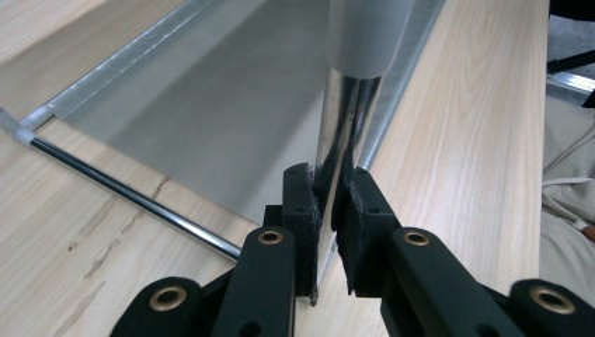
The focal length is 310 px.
Camera-to-chrome corner post @ (343,120) range? No need to be exact. Write numbers in words.
=> Seven centimetres
How far off is the spot at pixel (545,245) from whoever took this picture? No need to be exact. Write numbers in words.
=> Twenty-nine centimetres
Camera distance of the spot at pixel (221,197)? No need to be exact. Write numbers in words.
=> Twenty-three centimetres
Are the camera and the spot at pixel (101,27) more than 50 centimetres apart?
=> No
Compare the depth of the spot at pixel (380,180) and the spot at pixel (442,73); which is closer to the camera?
=> The spot at pixel (380,180)
Need to know if the spot at pixel (577,61) is further from the camera than the spot at pixel (574,170).
=> Yes
